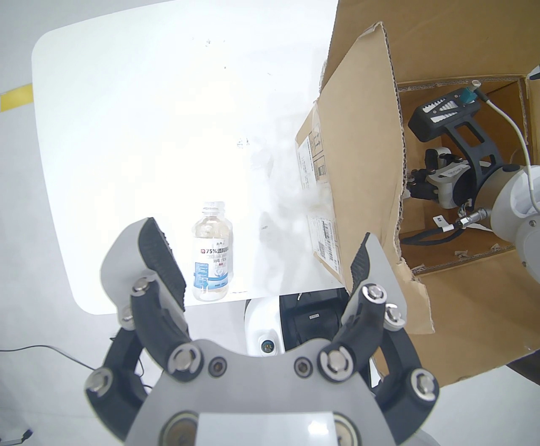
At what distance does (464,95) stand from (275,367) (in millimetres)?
331

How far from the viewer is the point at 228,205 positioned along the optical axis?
39.9 cm

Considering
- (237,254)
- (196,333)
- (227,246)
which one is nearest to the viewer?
(227,246)

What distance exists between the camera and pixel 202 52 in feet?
1.176

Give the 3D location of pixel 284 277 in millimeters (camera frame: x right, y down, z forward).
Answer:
(47, 110, 426)

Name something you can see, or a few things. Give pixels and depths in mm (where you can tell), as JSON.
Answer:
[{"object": "clear bottle", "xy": [212, 254]}, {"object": "desk", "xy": [127, 105], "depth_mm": 365}]

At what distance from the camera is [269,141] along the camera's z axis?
1.266 ft

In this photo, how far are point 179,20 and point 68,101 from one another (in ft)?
0.867

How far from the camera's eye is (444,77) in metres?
0.228

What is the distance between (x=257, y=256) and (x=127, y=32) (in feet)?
1.634

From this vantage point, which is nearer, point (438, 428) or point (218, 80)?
point (218, 80)

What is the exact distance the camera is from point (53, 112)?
1.179 feet

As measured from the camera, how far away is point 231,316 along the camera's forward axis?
1070 millimetres

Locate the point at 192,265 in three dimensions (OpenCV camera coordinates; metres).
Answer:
(-0.143, 0.081, 0.410)

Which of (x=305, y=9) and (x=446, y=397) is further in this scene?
(x=446, y=397)

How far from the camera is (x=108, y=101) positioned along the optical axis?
362mm

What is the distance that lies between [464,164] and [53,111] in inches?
27.89

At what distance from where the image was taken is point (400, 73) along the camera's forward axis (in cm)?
21.9
